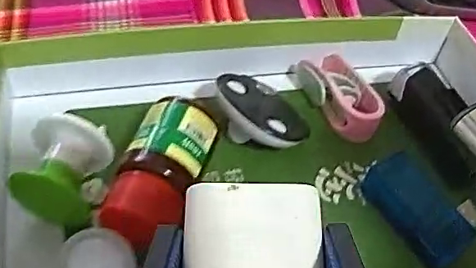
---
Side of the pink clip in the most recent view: right.
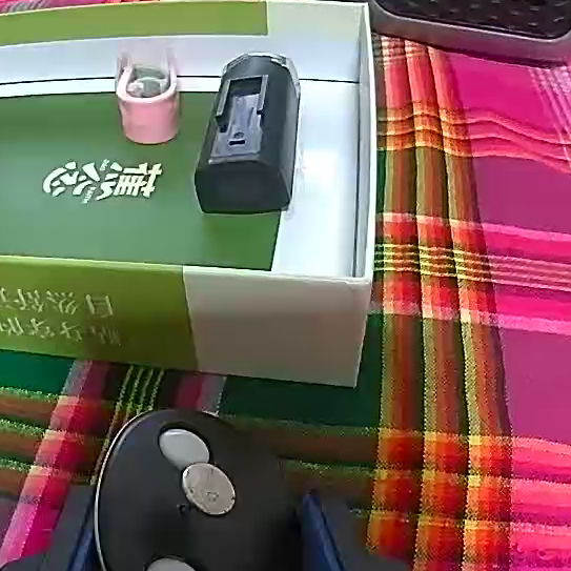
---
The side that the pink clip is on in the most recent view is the left.
